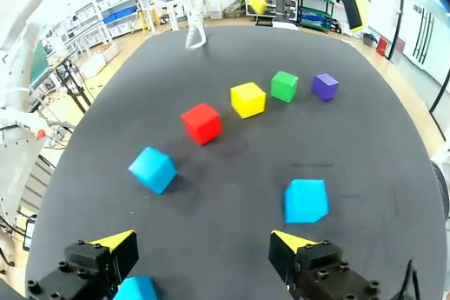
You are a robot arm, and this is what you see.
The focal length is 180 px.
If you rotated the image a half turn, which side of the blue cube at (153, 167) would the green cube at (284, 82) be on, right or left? Left.
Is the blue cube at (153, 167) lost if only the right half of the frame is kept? Yes.
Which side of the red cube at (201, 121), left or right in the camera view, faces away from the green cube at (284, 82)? Left.
